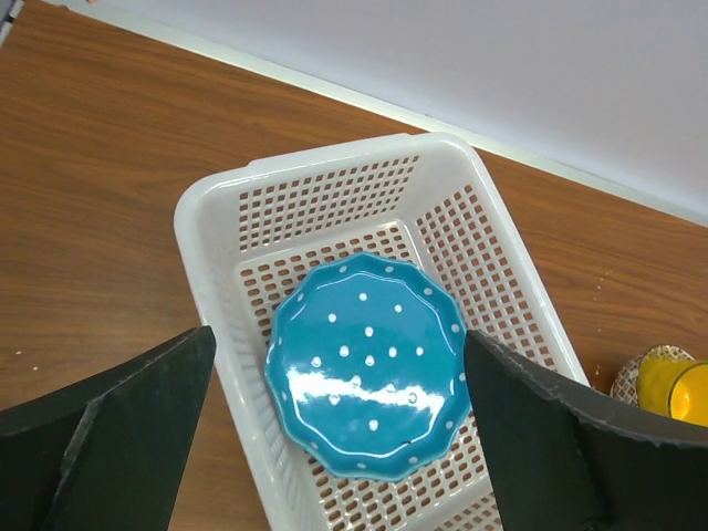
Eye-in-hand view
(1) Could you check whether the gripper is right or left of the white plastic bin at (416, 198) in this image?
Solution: left
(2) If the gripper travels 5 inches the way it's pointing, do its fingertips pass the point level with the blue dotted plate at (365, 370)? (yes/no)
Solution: Yes.
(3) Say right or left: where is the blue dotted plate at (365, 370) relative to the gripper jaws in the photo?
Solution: right
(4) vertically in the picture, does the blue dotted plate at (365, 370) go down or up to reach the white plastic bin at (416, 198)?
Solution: up
